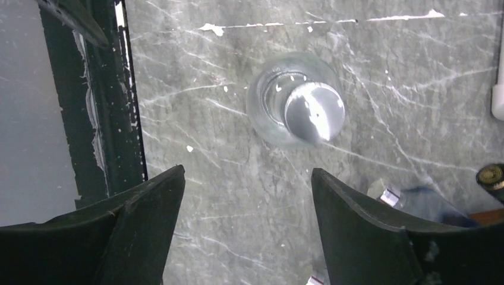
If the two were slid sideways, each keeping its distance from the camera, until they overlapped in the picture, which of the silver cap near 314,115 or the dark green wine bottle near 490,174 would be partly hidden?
the dark green wine bottle
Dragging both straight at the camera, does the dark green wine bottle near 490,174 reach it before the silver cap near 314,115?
no
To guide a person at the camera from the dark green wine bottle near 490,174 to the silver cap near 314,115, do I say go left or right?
left
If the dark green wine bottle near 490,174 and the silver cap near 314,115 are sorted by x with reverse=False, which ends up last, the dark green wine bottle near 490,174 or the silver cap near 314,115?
the dark green wine bottle
